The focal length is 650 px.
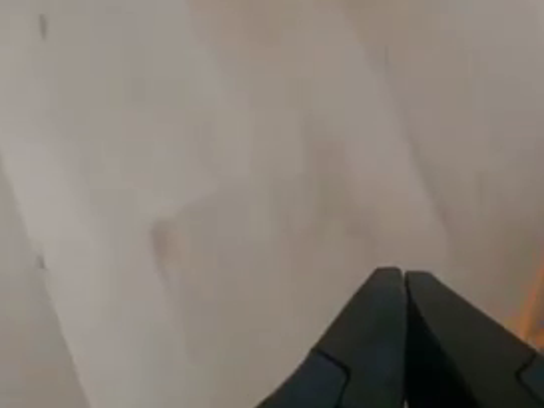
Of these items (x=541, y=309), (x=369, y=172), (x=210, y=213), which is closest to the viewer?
(x=541, y=309)

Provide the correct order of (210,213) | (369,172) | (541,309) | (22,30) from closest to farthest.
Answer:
(541,309), (369,172), (210,213), (22,30)

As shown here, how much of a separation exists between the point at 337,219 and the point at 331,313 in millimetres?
28

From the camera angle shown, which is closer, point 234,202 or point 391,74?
point 391,74

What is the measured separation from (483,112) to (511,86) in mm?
10

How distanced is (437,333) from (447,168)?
0.349 ft

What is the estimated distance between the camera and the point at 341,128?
19.2cm

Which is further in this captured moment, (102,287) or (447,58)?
(102,287)

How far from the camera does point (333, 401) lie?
0.208ft

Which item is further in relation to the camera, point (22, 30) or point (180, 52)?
point (22, 30)

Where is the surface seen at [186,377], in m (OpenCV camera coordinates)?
(-0.027, 0.057, 0.219)

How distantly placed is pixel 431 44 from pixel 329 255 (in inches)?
2.71

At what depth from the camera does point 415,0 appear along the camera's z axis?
0.591 feet

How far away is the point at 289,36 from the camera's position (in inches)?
7.78

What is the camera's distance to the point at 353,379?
0.067 m

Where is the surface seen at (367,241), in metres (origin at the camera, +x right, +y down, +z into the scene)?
(0.029, 0.011, 0.190)

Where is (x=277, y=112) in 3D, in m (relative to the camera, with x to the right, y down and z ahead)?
(0.002, -0.028, 0.200)

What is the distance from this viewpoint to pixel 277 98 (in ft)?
0.657

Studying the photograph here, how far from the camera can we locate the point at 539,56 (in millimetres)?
166

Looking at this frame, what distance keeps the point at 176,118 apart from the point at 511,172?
108 millimetres

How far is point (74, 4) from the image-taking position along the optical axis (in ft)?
0.761

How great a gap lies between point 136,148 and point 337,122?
7.2cm

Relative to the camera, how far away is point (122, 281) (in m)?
0.228
